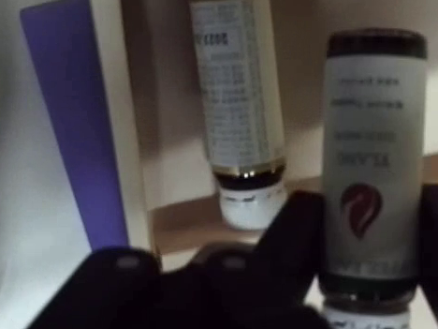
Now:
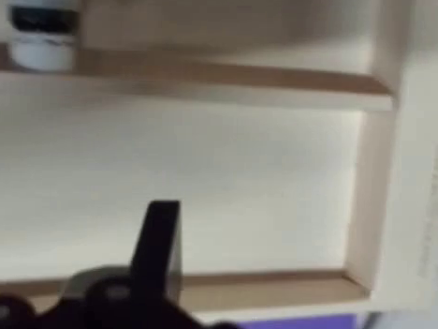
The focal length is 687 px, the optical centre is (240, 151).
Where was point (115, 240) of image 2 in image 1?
out of view
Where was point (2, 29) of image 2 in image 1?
hidden
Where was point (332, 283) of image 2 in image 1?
out of view
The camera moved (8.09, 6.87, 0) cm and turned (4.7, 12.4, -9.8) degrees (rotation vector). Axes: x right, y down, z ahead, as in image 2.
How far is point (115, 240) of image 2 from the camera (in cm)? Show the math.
Match in image 1: out of view, so can't triangulate
Estimated depth ≈ 28.4 cm
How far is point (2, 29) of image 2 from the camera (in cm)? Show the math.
Match in image 1: hidden, so can't triangulate
Estimated depth ≈ 25.4 cm
